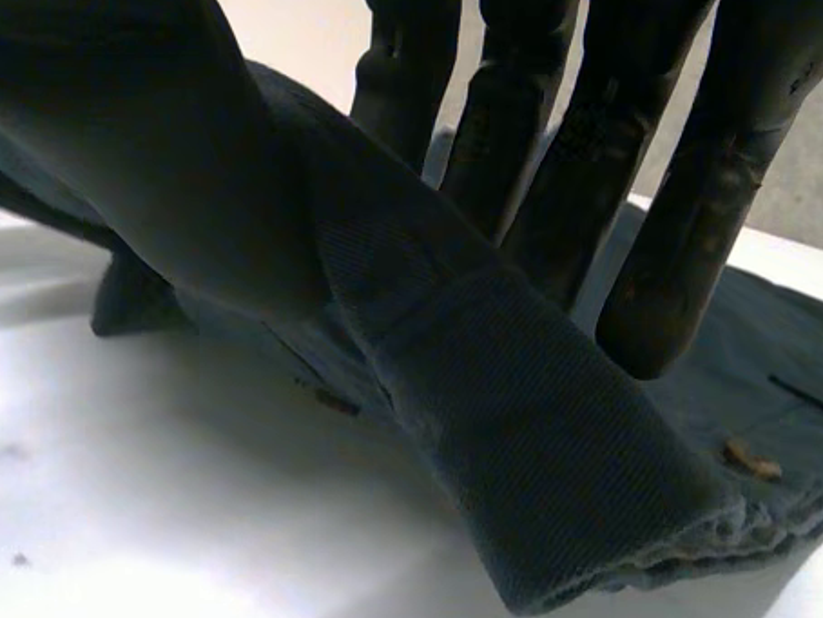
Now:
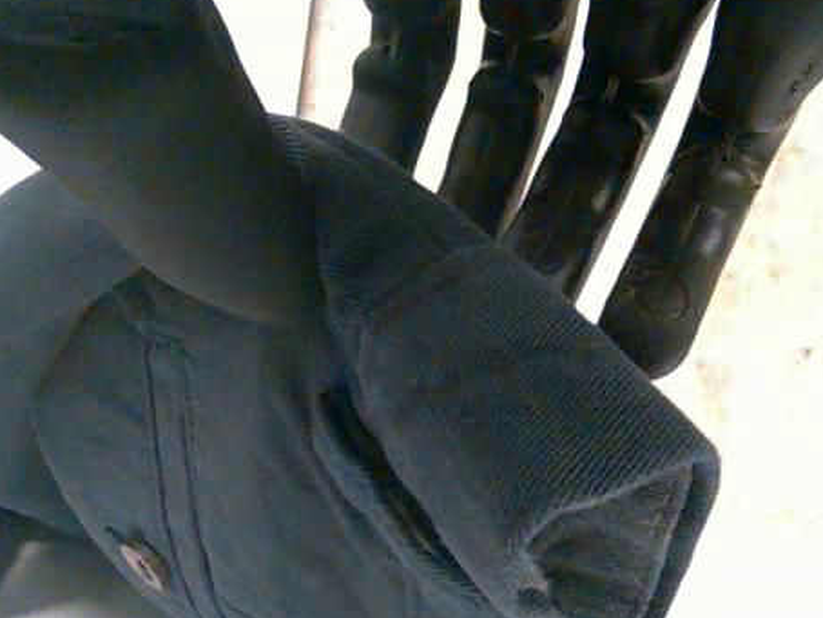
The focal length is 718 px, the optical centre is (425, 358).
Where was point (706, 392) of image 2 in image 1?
out of view
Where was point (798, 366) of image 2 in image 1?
out of view
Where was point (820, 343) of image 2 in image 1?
out of view
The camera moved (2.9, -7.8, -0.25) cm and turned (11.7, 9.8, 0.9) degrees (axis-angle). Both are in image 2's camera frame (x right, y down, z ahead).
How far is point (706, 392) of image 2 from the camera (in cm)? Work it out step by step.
In image 1: out of view, so can't triangulate
Depth: about 67.6 cm
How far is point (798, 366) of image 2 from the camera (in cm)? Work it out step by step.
In image 1: out of view, so can't triangulate
Depth: about 62.8 cm
